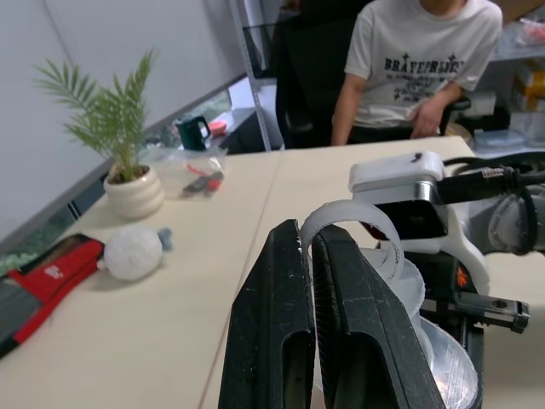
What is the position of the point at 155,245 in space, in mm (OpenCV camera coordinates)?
(-162, 56, 469)

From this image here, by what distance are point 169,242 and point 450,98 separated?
3.361 feet

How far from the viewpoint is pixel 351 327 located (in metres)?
0.060

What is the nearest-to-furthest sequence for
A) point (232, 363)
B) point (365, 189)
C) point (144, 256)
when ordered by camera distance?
point (232, 363) < point (365, 189) < point (144, 256)

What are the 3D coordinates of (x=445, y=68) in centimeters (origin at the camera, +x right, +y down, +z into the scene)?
(55.2, -43.5, 105.8)

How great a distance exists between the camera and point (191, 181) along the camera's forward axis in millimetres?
674

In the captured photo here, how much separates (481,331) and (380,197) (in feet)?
0.293

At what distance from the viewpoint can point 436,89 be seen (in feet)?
3.602

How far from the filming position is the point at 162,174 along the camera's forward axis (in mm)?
670

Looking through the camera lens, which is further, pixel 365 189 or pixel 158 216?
pixel 158 216

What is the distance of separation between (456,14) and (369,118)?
38.6 cm

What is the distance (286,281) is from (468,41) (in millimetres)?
1225

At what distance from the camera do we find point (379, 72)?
1.109m

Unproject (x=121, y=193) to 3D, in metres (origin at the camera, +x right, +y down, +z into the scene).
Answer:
(-0.261, -0.020, 0.582)

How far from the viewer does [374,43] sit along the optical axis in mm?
1067

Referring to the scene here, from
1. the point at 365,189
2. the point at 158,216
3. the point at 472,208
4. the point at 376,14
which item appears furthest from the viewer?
the point at 376,14

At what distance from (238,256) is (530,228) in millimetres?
347

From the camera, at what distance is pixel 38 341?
1.346ft

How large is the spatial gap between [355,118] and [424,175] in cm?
109.9

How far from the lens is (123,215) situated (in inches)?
23.73

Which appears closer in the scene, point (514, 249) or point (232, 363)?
point (232, 363)

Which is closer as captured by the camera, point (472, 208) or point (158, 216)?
point (472, 208)

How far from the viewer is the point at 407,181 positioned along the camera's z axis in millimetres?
161
